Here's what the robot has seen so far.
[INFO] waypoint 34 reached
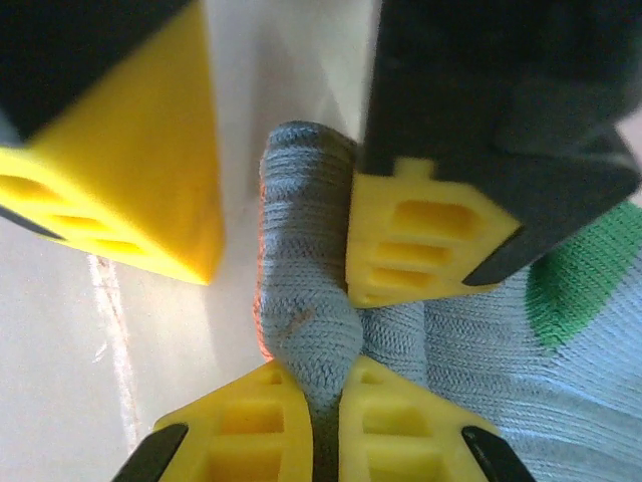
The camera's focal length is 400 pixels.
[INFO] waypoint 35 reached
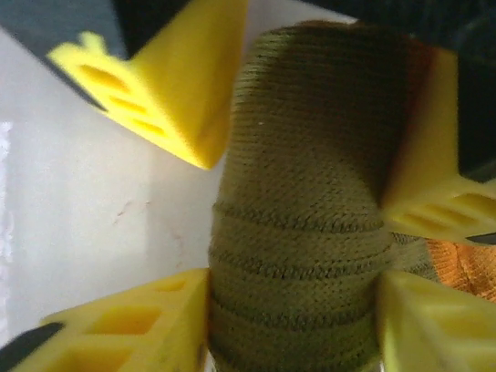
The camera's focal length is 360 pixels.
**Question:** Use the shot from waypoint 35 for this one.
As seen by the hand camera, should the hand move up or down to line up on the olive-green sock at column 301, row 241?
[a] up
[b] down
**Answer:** [a] up

